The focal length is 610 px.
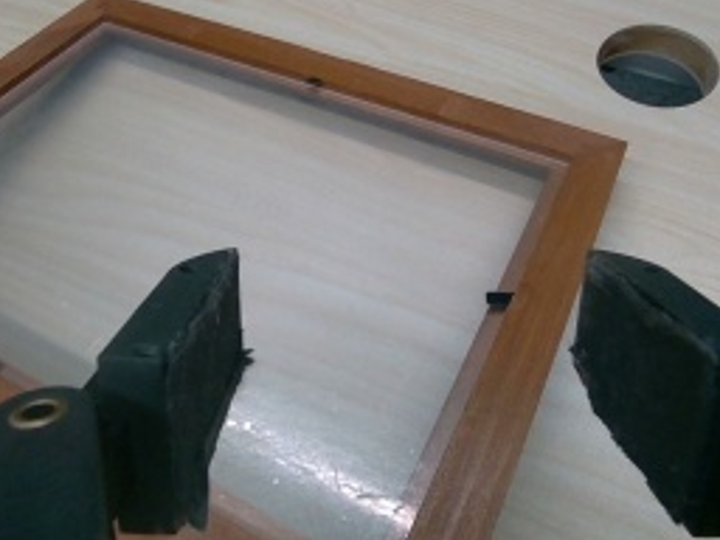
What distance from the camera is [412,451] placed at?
0.641 ft

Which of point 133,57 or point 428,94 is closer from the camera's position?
point 428,94

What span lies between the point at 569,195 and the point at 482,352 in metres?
0.069

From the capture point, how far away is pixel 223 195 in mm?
249

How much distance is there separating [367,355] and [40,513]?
0.162 m

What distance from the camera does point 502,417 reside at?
161mm

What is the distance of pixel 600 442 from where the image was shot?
0.628ft

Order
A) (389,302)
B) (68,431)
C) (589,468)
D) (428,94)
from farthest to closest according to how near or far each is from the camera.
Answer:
(428,94) → (389,302) → (589,468) → (68,431)

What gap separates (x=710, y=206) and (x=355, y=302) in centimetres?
13.6

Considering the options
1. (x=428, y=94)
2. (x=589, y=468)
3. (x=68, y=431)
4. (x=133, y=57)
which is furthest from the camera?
(x=133, y=57)

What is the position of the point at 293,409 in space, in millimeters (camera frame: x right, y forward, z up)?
(-22, 205, -46)

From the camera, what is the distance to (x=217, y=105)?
273 mm

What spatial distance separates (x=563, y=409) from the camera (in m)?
0.197

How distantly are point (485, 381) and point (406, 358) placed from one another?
0.046 m

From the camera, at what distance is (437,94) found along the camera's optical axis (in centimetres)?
24.1

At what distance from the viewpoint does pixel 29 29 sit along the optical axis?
31.1cm

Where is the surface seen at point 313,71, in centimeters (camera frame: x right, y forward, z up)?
(-2.0, 25.4, 8.4)

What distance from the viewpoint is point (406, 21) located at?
0.288 meters

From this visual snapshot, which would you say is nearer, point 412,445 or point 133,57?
point 412,445

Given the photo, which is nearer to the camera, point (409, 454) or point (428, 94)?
point (409, 454)

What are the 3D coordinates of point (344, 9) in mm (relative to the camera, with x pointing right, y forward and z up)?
(-8, 295, 128)

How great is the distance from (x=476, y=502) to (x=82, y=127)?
232 millimetres

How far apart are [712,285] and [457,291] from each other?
0.088 meters
